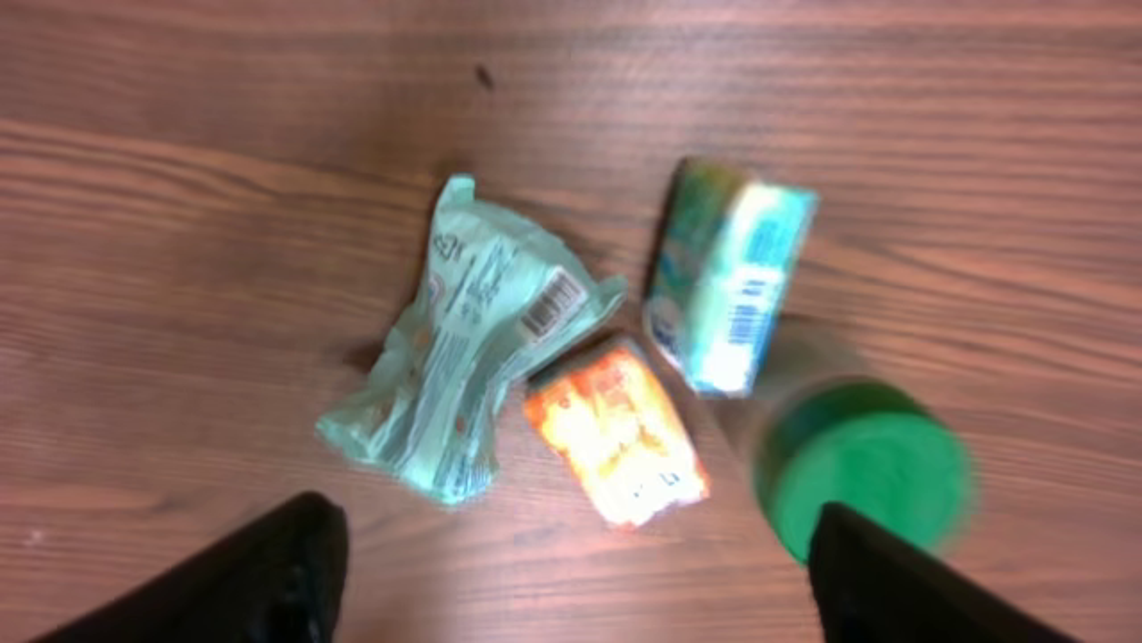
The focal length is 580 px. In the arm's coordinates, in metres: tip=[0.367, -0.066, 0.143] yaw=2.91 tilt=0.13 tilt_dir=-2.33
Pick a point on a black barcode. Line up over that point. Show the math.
Black barcode: pixel (561, 300)
Going straight down, the gripper lands at: (549, 297)
Gap right in the picture ≈ 0.004 m
Gap up in the picture ≈ -0.001 m
Picture right, in the arm's axes = (cos(yaw), sin(yaw)) = (cos(2.91), sin(2.91)) = (-0.973, 0.230)
Picture up, in the arm's axes = (-sin(yaw), cos(yaw)) = (-0.230, -0.973)
Move = gap right * picture right + gap up * picture up = 0.004 * (-0.973, 0.230) + (-0.001) * (-0.230, -0.973) = (-0.004, 0.002) m
Target = tip + move = (0.367, -0.066) + (-0.004, 0.002) = (0.363, -0.064) m
Length of the move = sqrt((-0.004)^2 + 0.002^2) = 0.004 m
Lined up already (within 0.02 m)? 0.004 < 0.02, so yes
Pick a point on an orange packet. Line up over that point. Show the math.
Orange packet: pixel (600, 411)
Going straight down, the gripper lands at: (549, 297)
Gap right in the picture ≈ 0.021 m
Gap up in the picture ≈ -0.049 m
Picture right, in the arm's axes = (cos(yaw), sin(yaw)) = (cos(2.91), sin(2.91)) = (-0.973, 0.230)
Picture up, in the arm's axes = (-sin(yaw), cos(yaw)) = (-0.230, -0.973)
Move = gap right * picture right + gap up * picture up = 0.021 * (-0.973, 0.230) + (-0.049) * (-0.230, -0.973) = (-0.009, 0.053) m
Target = tip + move = (0.367, -0.066) + (-0.009, 0.053) = (0.358, -0.013) m
Length of the move = sqrt((-0.009)^2 + 0.053^2) = 0.054 m
Lined up already (within 0.02 m)? 0.054 >= 0.02, so no
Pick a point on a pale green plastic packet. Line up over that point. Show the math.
Pale green plastic packet: pixel (509, 302)
Going straight down, the gripper lands at: (549, 297)
Gap right in the picture ≈ -0.015 m
Gap up in the picture ≈ -0.001 m
Picture right, in the arm's axes = (cos(yaw), sin(yaw)) = (cos(2.91), sin(2.91)) = (-0.973, 0.230)
Picture up, in the arm's axes = (-sin(yaw), cos(yaw)) = (-0.230, -0.973)
Move = gap right * picture right + gap up * picture up = -0.015 * (-0.973, 0.230) + (-0.001) * (-0.230, -0.973) = (0.015, -0.002) m
Target = tip + move = (0.367, -0.066) + (0.015, -0.002) = (0.382, -0.068) m
Length of the move = sqrt(0.015^2 + (-0.002)^2) = 0.015 m
Lined up already (within 0.02 m)? 0.015 < 0.02, so yes
